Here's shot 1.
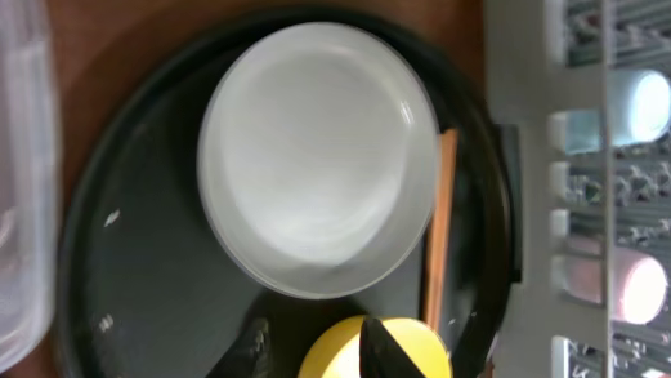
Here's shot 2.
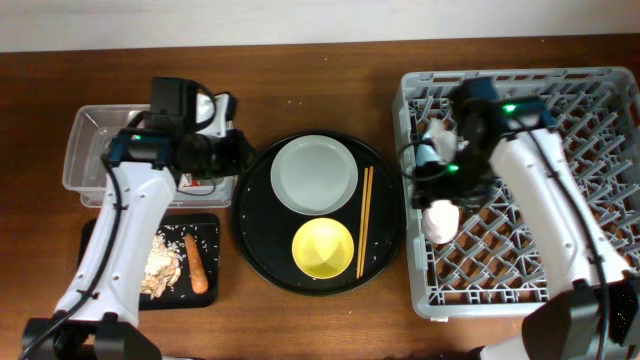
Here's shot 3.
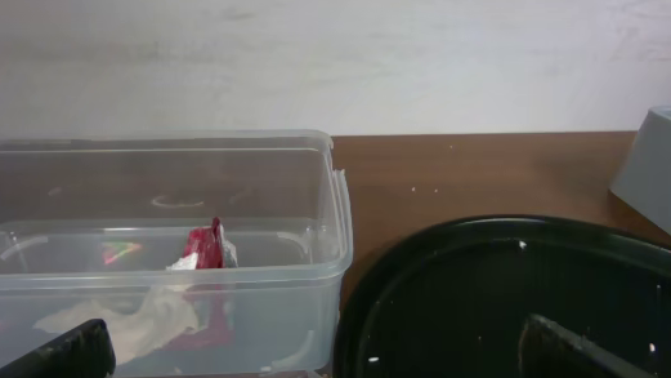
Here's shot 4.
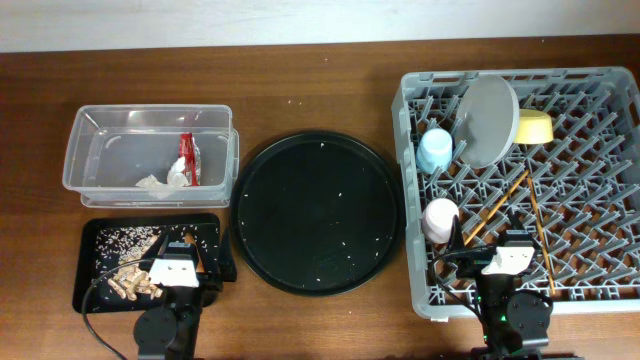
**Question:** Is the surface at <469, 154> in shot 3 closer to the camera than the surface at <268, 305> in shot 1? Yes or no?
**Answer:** No

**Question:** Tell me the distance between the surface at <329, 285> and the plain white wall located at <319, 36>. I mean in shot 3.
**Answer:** 42.4 centimeters

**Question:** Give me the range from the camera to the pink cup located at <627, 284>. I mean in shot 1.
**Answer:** 34.2 centimeters

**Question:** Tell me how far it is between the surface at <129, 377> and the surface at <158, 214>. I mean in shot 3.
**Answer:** 17.5 centimeters

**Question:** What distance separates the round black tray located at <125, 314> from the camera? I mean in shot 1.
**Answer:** 24.5 centimeters

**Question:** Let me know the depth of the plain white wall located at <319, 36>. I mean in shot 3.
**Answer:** 56.1 centimeters

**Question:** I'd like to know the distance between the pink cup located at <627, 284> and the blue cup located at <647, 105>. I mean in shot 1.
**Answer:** 14.4 centimeters

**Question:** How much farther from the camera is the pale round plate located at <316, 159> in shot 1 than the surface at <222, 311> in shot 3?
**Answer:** 7.9 centimeters

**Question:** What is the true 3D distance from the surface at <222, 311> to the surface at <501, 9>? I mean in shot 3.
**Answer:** 54.6 centimeters

